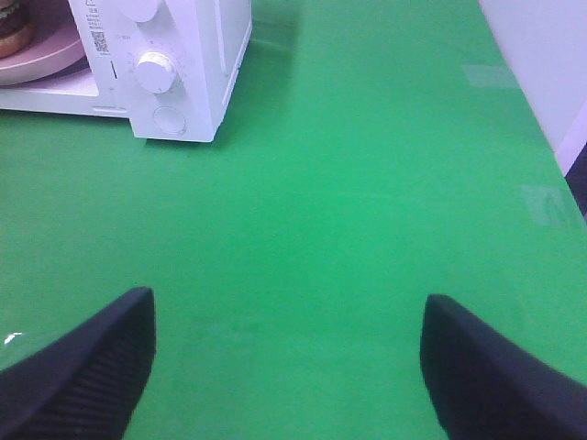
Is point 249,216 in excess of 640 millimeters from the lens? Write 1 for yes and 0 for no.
0

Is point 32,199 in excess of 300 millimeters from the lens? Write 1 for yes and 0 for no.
1

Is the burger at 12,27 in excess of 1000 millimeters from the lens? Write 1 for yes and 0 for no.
0

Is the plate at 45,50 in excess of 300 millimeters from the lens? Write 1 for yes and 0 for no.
1

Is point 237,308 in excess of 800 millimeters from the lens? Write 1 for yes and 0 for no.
0

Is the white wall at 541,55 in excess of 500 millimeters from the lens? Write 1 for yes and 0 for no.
1

